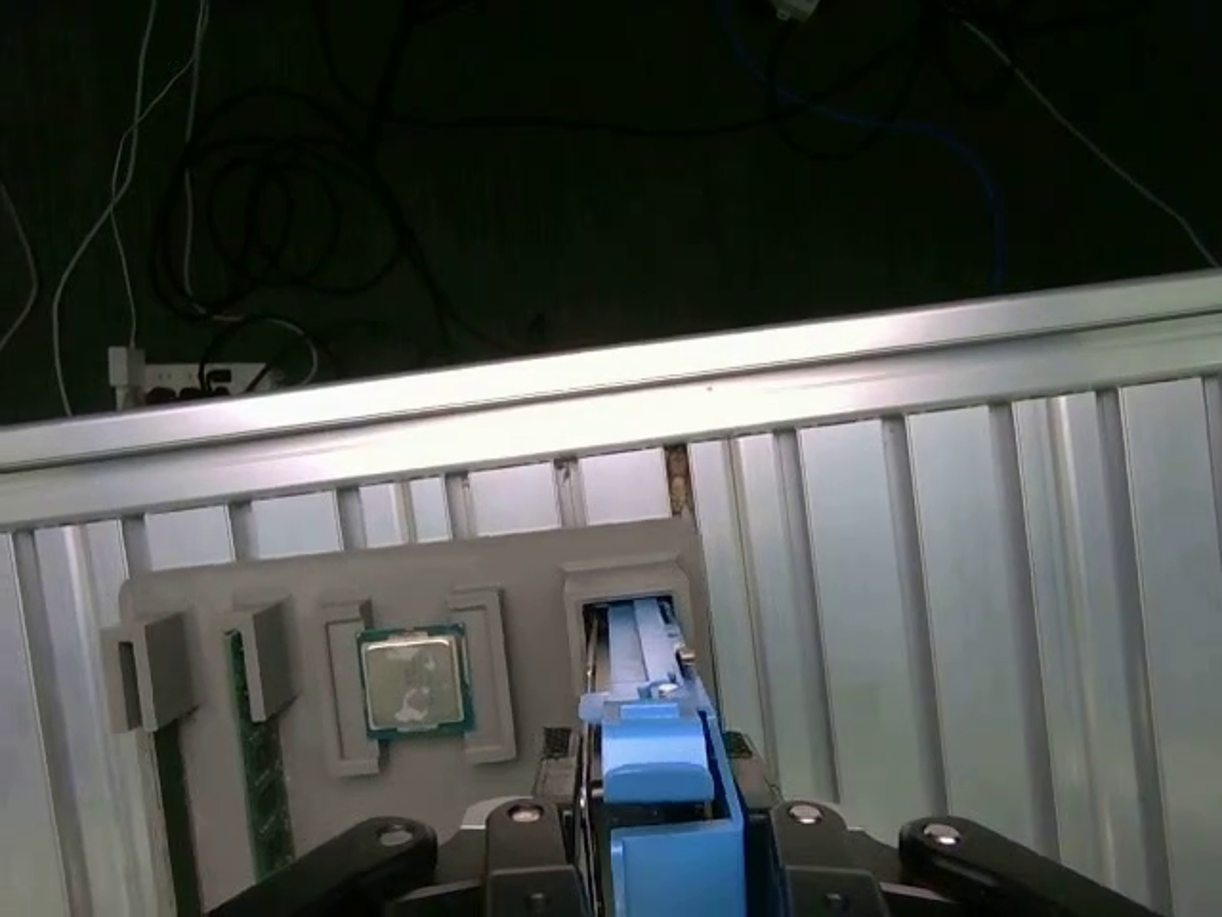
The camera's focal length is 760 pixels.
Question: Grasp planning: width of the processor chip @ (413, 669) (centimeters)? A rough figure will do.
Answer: 3 cm

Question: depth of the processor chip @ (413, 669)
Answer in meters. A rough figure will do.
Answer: 0.25 m

